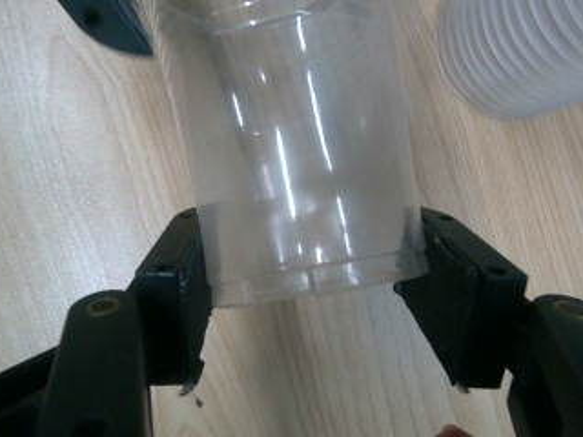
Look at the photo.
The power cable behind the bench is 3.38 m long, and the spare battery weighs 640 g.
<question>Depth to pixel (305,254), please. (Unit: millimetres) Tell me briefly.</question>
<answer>The depth of pixel (305,254) is 76 mm.</answer>
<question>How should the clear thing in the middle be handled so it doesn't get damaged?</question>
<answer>Squeeze it gently from the sides, because thin plastic can dent or crack.</answer>
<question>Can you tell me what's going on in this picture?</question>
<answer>A black two-jawed gripper is around a clear plastic cup above a light wood-grain surface, with a ribbed, translucent stack at the upper right and part of a dark teal object at the upper left.</answer>
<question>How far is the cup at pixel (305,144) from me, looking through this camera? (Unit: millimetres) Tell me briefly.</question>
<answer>Relative to the camera, the cup at pixel (305,144) sits at a depth of 76 mm.</answer>
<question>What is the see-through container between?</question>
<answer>It is between the two black jaws of the gripper.</answer>
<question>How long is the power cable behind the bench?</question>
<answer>The power cable is 3.38 m long.</answer>
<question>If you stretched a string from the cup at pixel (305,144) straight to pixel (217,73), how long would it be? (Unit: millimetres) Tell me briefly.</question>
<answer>Taking depth into account, the cup at pixel (305,144) and pixel (217,73) are 22 mm apart.</answer>
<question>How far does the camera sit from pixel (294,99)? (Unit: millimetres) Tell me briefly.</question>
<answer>The estimated depth of pixel (294,99) from the camera is 75 mm.</answer>
